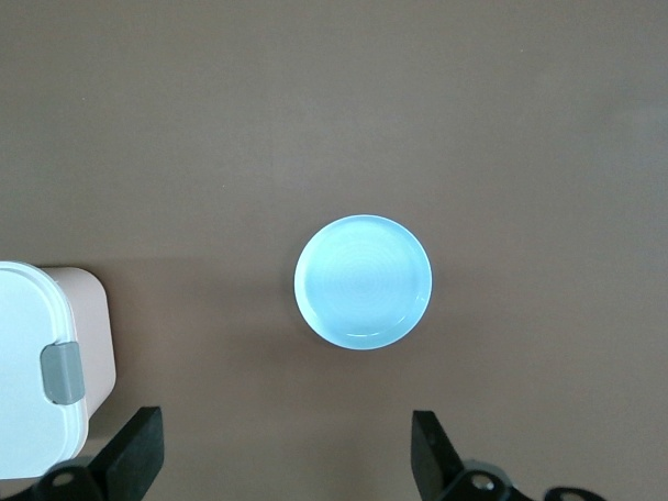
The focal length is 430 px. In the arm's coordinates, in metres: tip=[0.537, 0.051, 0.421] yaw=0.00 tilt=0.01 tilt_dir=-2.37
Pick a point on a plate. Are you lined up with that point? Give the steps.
Plate: at (364, 279)
Going straight down, the gripper lands at: (309, 272)
Error right in the picture ≈ 0.074 m
Error up in the picture ≈ -0.012 m
Picture right, in the arm's axes = (cos(yaw), sin(yaw)) = (cos(0.00), sin(0.00)) = (1.000, 0.000)
Picture up, in the arm's axes = (-sin(yaw), cos(yaw)) = (0.000, 1.000)
Move = error right × picture right + error up × picture up = 0.074 × (1.000, 0.000) + (-0.012) × (0.000, 1.000) = (0.074, -0.012) m
Goal = tip + move = (0.537, 0.051) + (0.074, -0.012) = (0.611, 0.039) m
Distance to move = √(0.074² + (-0.012)²) = 0.075 m
Lined up (within 0.02 m)? 0.075 ≥ 0.02, so no
